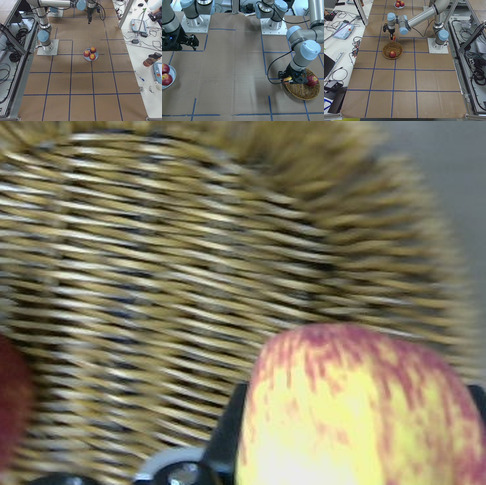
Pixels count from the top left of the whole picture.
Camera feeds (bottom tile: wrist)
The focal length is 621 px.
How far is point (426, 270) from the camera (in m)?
0.198
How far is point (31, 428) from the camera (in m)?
0.240
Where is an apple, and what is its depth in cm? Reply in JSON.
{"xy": [361, 443], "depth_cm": 11.0}
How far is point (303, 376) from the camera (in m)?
0.123
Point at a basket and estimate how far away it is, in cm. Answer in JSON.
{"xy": [202, 164], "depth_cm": 22.7}
